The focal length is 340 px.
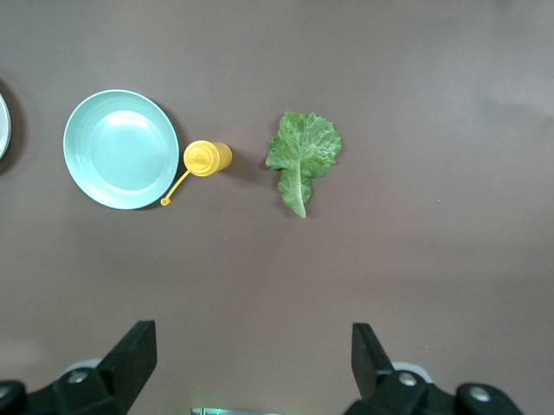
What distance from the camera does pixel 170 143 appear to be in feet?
1.861

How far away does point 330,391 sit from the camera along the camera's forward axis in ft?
2.158

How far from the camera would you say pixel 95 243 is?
62.1 centimetres

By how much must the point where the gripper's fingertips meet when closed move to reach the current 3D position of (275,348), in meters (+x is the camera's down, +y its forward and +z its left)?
(0.211, 0.482, -0.004)

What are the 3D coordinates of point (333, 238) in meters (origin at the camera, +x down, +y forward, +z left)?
(0.052, 0.601, -0.098)

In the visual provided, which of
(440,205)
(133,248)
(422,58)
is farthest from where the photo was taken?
(133,248)

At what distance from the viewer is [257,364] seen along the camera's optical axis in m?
0.653

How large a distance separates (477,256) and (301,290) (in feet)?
1.053

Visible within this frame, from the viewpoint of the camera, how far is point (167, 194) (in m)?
0.570

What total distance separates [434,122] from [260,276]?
0.402 metres

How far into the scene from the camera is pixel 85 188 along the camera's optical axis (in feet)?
1.890

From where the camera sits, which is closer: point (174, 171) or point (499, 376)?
point (174, 171)

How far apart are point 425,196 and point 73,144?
613 millimetres

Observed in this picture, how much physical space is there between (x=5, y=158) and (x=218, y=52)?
43.1 cm

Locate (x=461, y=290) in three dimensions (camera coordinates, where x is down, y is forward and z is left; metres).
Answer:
(0.150, 0.609, -0.334)

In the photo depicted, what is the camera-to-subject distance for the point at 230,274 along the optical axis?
0.621m

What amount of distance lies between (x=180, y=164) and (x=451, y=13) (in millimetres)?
506

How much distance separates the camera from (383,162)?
22.55 inches

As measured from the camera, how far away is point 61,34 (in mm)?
555

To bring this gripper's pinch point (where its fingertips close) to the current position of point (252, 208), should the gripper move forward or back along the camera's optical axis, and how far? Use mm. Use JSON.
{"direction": "forward", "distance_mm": 434}

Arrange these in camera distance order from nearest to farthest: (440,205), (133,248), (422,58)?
(422,58) → (440,205) → (133,248)

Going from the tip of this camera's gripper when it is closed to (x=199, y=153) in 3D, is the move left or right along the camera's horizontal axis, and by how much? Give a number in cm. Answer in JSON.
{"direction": "left", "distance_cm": 9.2}

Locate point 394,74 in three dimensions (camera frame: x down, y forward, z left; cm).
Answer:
(-22.0, 54.6, -18.9)

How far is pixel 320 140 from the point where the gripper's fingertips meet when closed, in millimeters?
437

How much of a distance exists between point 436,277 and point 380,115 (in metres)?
0.309

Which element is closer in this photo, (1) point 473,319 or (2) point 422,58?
(2) point 422,58
